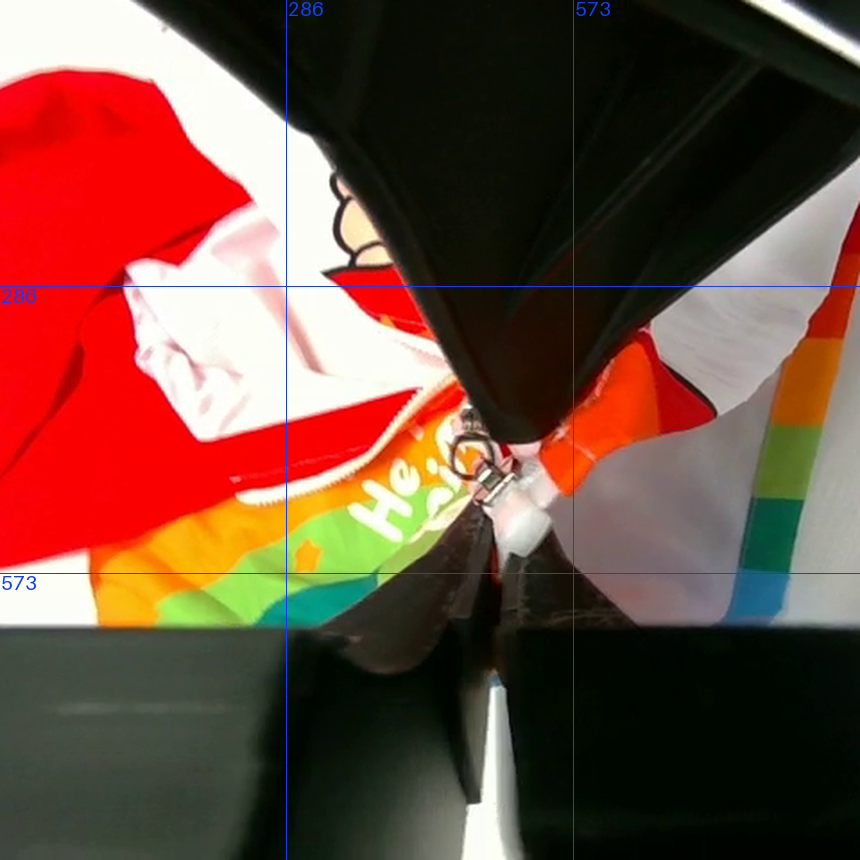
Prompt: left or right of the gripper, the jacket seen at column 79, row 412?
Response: Left.

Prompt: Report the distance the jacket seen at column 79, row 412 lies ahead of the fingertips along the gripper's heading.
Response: ~15.8 centimetres.

